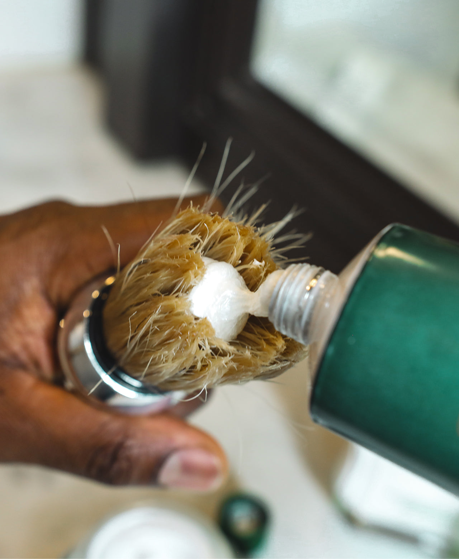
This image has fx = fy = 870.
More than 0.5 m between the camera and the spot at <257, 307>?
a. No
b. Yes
a.
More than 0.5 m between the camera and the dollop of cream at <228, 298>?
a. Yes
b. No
b.
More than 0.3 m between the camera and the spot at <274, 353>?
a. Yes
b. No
b.
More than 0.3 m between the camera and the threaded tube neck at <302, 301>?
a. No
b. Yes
a.
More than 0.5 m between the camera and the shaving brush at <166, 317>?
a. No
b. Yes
a.
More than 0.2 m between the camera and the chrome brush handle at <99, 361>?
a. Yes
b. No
a.
